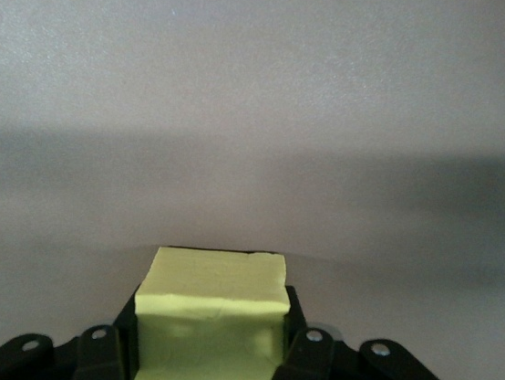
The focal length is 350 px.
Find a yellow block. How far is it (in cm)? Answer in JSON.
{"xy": [211, 308], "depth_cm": 12.8}
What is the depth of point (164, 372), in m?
0.130
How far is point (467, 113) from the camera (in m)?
0.175
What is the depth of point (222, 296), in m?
0.131
